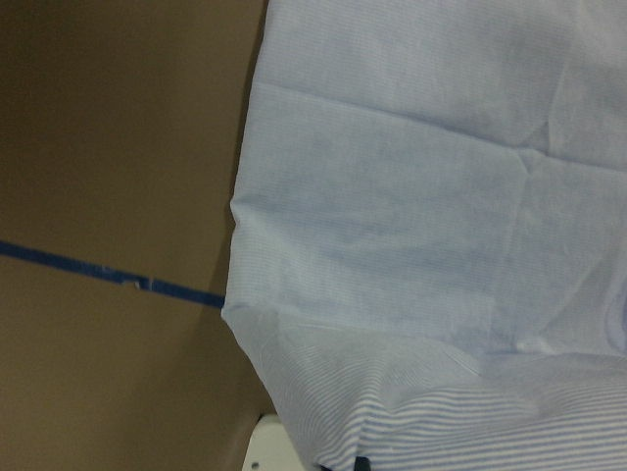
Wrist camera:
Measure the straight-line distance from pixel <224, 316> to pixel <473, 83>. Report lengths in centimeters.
25
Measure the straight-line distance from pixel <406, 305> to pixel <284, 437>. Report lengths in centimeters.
14
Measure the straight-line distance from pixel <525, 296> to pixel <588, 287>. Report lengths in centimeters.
6
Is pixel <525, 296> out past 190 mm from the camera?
Yes.
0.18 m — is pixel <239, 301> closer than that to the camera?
No.
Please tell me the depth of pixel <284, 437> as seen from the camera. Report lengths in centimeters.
36
